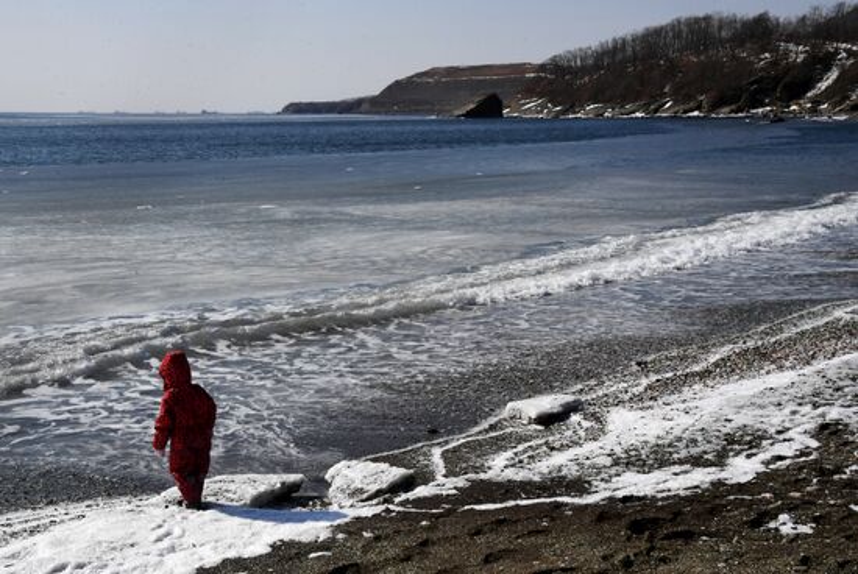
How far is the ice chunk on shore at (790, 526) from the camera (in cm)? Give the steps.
Opposite edges: (774, 519), (812, 533)
Physical size: about 26.1 cm
Size in pixels = sqrt((812 - 774)^2 + (533 - 519)^2) = 40 px
Focal length: about 930 px
Distance from the camera = focal length * physical size / size in pixels = 930 * 26.1 / 40 = 606.8 cm
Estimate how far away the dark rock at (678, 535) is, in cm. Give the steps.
Opposite edges: (663, 534), (695, 536)
Physical size: about 21.1 cm
Size in pixels = sqrt((695 - 663)^2 + (536 - 534)^2) = 32 px
Distance from the camera = focal length * physical size / size in pixels = 930 * 21.1 / 32 = 613.2 cm
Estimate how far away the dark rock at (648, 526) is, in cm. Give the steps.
Opposite edges: (626, 529), (666, 521)
Physical size: about 27.6 cm
Size in pixels = sqrt((666 - 626)^2 + (529 - 521)^2) = 41 px
Distance from the camera = focal length * physical size / size in pixels = 930 * 27.6 / 41 = 626.0 cm
